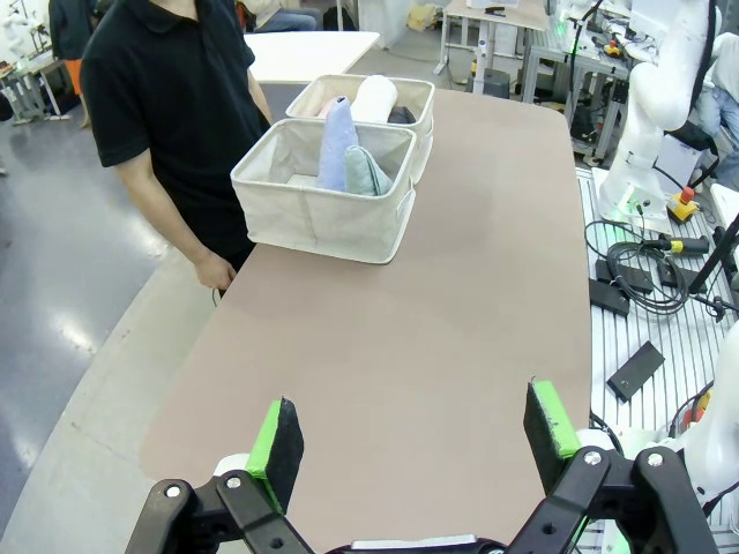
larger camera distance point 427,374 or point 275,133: Point 275,133
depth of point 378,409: 54.4 centimetres
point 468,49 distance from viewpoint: 336.2 centimetres
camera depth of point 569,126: 214.2 centimetres
